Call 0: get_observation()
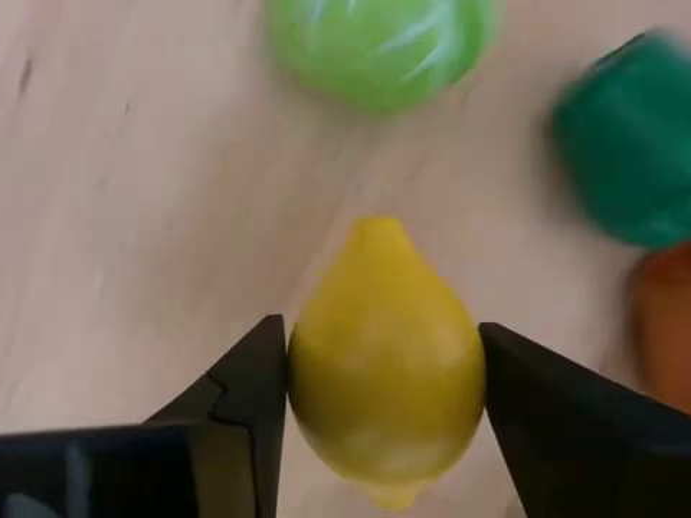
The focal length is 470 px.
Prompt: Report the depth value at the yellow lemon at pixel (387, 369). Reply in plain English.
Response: Measured from the camera, the yellow lemon at pixel (387, 369) is 0.086 meters away.

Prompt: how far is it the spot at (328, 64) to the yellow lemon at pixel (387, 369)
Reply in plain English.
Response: Measured point to point, the spot at (328, 64) and the yellow lemon at pixel (387, 369) are 0.063 meters apart.

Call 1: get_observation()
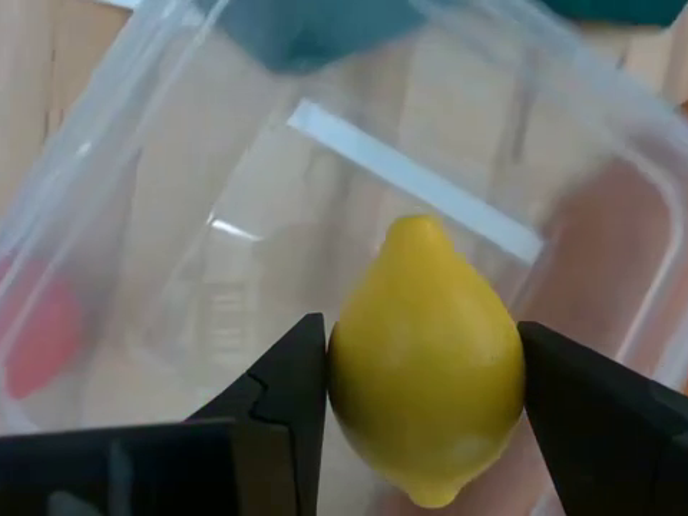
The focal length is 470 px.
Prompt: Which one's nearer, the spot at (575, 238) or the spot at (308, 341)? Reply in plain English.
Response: Of the spot at (575, 238) and the spot at (308, 341), the lower depth value goes to the spot at (308, 341).

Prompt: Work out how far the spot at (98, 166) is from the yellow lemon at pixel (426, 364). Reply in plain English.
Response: The spot at (98, 166) and the yellow lemon at pixel (426, 364) sit about 0.149 meters from each other.

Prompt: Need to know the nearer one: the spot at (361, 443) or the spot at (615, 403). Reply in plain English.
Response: Of the spot at (615, 403) and the spot at (361, 443), the one nearer the lens is the spot at (615, 403).

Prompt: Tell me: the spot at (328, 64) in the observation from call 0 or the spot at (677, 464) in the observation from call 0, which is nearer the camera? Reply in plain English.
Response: Between the spot at (328, 64) in the observation from call 0 and the spot at (677, 464) in the observation from call 0, the one closer to the camera is the spot at (677, 464) in the observation from call 0.

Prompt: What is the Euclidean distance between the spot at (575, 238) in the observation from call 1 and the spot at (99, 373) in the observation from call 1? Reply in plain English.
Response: The distance from the spot at (575, 238) in the observation from call 1 to the spot at (99, 373) in the observation from call 1 is 0.185 meters.

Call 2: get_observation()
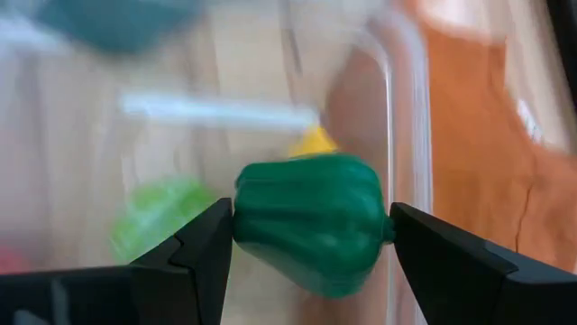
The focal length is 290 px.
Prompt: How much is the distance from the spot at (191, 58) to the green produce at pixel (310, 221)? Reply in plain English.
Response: The spot at (191, 58) and the green produce at pixel (310, 221) sit about 0.132 meters from each other.

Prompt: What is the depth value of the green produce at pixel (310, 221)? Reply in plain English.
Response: The green produce at pixel (310, 221) sits 0.094 meters from the camera.

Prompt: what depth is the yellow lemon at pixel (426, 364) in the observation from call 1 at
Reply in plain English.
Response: Looking through the camera, the yellow lemon at pixel (426, 364) in the observation from call 1 is about 0.085 meters away.

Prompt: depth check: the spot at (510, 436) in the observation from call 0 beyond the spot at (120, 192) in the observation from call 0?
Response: Nope.

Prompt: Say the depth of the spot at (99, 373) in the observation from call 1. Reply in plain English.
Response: The spot at (99, 373) in the observation from call 1 has a depth from the camera of 0.178 meters.

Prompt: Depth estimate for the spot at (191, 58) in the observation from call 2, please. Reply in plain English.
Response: The distance between the camera and the spot at (191, 58) in the observation from call 2 comes out to 0.175 meters.

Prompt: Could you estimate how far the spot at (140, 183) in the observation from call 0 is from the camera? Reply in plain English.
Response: Along the camera's viewing axis, the spot at (140, 183) in the observation from call 0 is 0.130 meters out.

